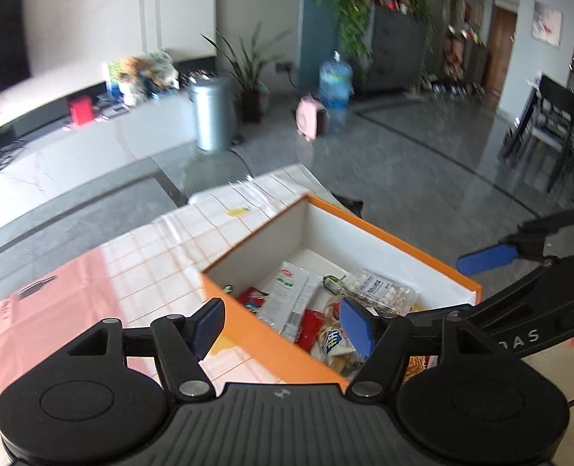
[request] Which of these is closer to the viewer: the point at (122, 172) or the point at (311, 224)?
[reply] The point at (311, 224)
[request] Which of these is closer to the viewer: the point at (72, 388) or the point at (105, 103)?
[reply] The point at (72, 388)
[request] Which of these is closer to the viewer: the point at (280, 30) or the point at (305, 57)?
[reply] The point at (280, 30)
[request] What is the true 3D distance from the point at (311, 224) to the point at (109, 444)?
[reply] 0.44 m
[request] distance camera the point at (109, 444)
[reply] 0.04 m
